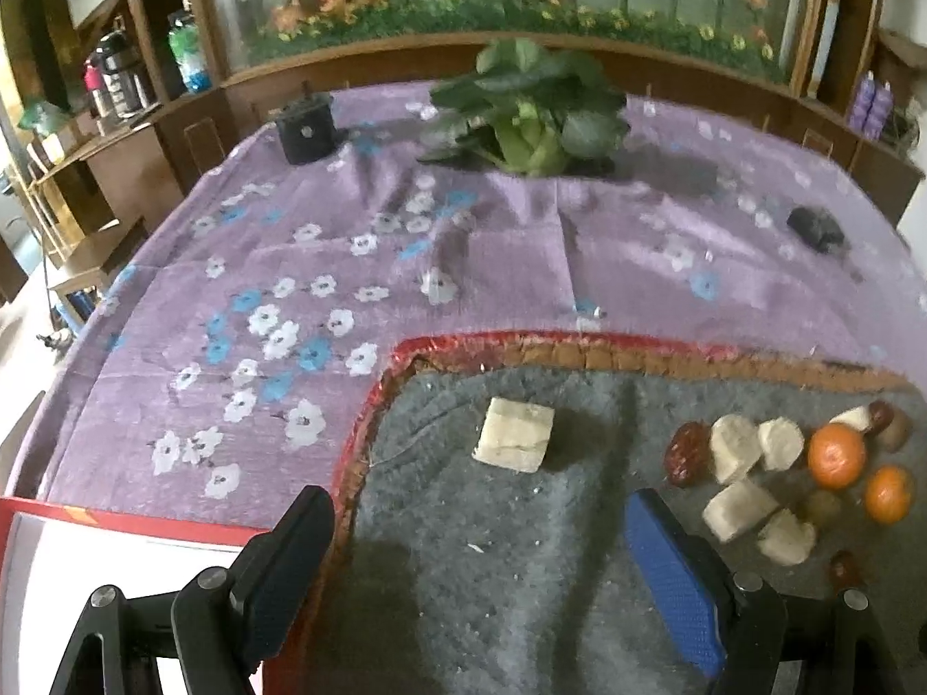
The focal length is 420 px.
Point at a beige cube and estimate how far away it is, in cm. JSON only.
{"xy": [517, 429], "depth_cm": 16.2}
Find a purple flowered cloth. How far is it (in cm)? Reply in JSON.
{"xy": [215, 386], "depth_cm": 21.2}
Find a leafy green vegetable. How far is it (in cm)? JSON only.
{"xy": [532, 110], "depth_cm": 26.9}
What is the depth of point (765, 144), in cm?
40.8
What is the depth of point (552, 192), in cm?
29.1
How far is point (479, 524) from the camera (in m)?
0.163
